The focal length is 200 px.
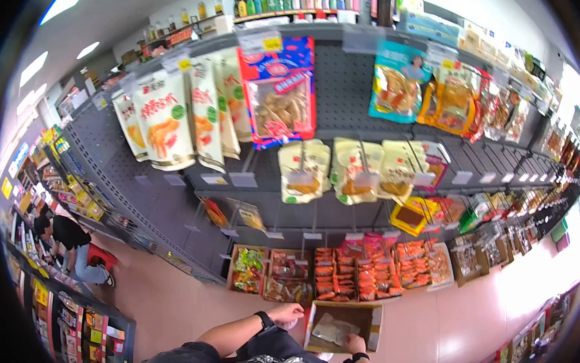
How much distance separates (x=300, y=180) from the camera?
0.625m

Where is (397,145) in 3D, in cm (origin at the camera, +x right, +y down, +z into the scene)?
(32.8, -11.2, 53.6)

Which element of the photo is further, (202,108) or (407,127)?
(407,127)

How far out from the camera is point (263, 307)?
1113 mm

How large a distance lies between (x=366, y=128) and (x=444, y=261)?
146.7cm

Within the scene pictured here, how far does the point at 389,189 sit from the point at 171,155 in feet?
2.219

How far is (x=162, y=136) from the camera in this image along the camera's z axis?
404mm

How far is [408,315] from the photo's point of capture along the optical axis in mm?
1070

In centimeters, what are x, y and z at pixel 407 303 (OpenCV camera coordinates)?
(89.4, 94.6, 110.5)

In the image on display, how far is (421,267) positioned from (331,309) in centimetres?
74.4

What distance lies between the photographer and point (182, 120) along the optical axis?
0.407m

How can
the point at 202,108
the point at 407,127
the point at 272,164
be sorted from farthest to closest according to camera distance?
the point at 272,164 → the point at 407,127 → the point at 202,108

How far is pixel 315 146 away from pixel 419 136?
36.6 cm

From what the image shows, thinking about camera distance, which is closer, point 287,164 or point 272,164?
point 287,164

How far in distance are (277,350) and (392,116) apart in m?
0.730

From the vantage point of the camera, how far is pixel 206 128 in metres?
0.379

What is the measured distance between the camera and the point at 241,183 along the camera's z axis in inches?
19.00

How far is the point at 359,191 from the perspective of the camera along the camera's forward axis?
0.618 meters

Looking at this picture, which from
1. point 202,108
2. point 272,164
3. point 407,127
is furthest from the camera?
point 272,164

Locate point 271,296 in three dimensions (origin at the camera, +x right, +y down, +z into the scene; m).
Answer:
(-0.129, 0.769, 1.167)

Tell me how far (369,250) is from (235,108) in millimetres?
1010

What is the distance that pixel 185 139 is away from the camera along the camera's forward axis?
0.429 m
